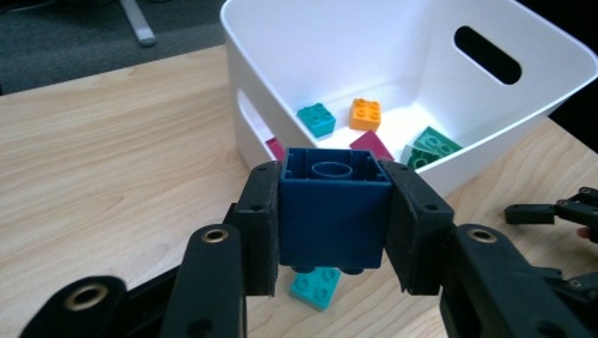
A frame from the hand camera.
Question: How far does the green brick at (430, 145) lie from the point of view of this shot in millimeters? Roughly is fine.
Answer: Around 341 mm

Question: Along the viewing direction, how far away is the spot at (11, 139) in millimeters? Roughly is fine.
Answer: Around 293 mm

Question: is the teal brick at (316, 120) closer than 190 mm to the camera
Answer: No

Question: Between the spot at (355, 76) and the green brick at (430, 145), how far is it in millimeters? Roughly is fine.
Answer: Around 118 mm

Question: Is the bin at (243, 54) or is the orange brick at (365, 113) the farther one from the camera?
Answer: The orange brick

